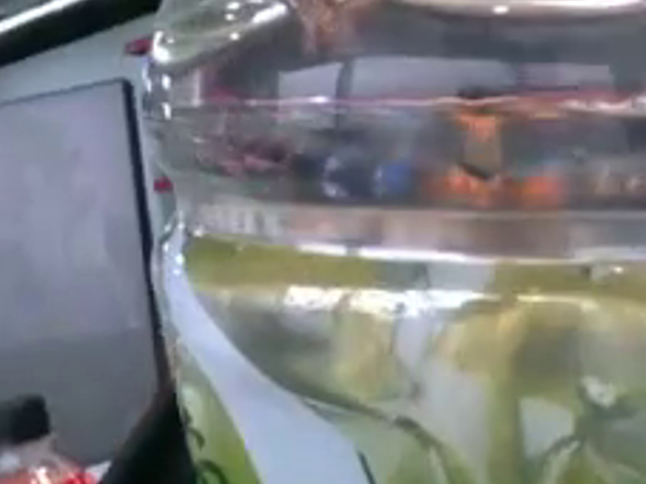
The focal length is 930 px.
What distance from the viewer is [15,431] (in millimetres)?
406

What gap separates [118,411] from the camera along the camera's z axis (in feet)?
2.299

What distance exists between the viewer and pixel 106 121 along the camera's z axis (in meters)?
0.725

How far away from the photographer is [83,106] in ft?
2.417

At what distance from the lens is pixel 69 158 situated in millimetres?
737

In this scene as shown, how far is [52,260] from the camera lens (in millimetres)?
737

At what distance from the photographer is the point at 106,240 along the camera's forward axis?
719mm

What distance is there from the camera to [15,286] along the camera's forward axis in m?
0.749

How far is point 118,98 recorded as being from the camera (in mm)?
723
